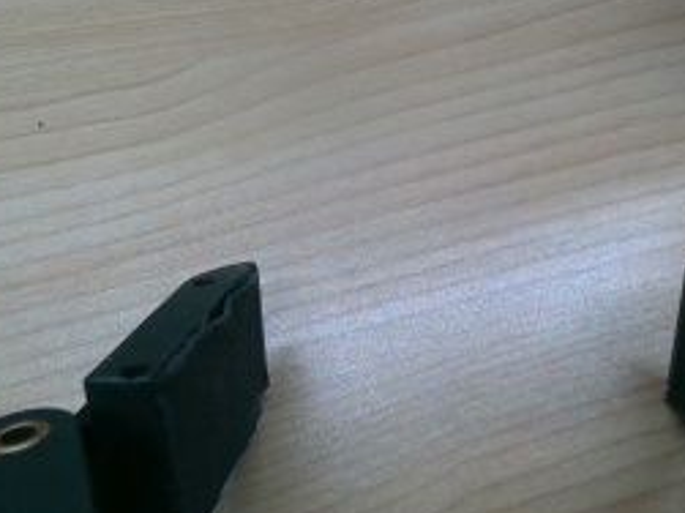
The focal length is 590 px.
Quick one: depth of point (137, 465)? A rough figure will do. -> I'd say 7 centimeters.
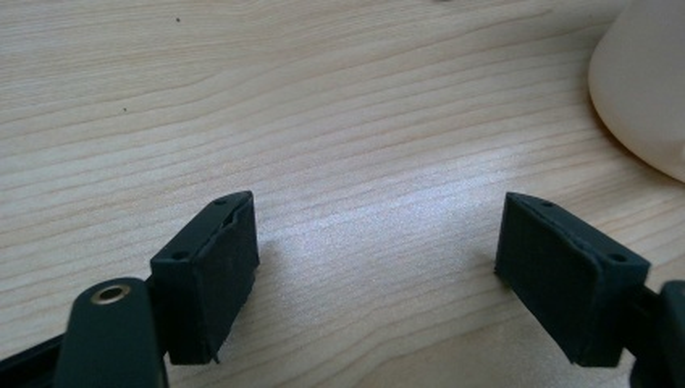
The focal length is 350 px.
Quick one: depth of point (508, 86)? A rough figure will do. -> I'd say 14 centimeters.
